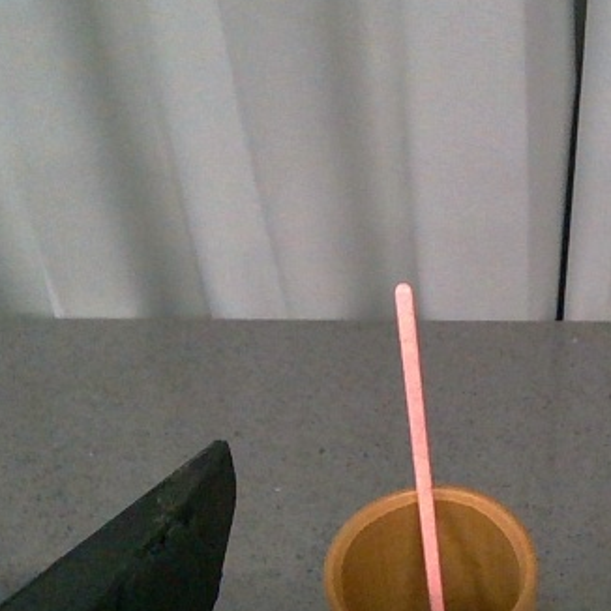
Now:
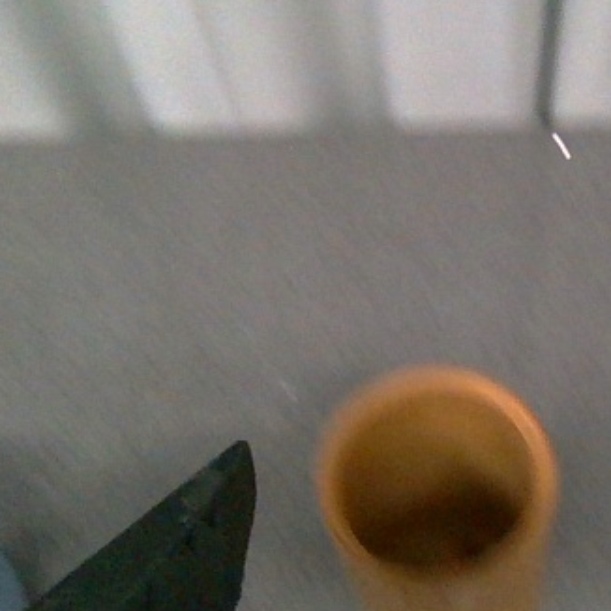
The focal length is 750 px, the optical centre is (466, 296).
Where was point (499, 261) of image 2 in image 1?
[512, 434]
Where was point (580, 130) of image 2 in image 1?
[590, 324]
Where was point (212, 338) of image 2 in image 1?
[243, 490]
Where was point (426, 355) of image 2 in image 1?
hidden
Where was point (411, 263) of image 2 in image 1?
[431, 433]
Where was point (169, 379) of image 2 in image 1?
hidden
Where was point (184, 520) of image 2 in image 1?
on the gripper
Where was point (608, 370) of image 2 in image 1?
[610, 534]
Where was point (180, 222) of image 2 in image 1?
[227, 391]
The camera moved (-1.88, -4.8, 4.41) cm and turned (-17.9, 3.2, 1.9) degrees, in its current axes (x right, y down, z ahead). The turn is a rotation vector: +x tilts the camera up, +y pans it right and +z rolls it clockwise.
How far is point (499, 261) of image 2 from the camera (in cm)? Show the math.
Same point in image 1: (512, 434)
Lens distortion: small
Without the rotation = (512, 434) rotated by (17.9, -3.2, -1.9) degrees = (470, 197)
Shift in y = 197 - 261 = -64 px
Pixels from centre = 197 - 296 = -99 px
Depth = (focal length * move down - pixels from centre * move ahead) / shift = (750 * (-4.8) - (-99) * 4.41) / (-64) = (-3600 - (-436.59)) / (-64) = -3163.41 / (-64) = 49.4 cm
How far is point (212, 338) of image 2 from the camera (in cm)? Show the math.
Same point in image 1: (243, 490)
Lens distortion: small
Without the rotation = (243, 490) rotated by (17.9, -3.2, -1.9) degrees = (207, 261)
Shift in y = 261 - 338 = -77 px
Pixels from centre = 261 - 296 = -35 px
Depth = (focal length * move down - pixels from centre * move ahead) / shift = (750 * (-4.8) - (-35) * 4.41) / (-77) = (-3600 - (-154.35)) / (-77) = -3445.65 / (-77) = 44.7 cm
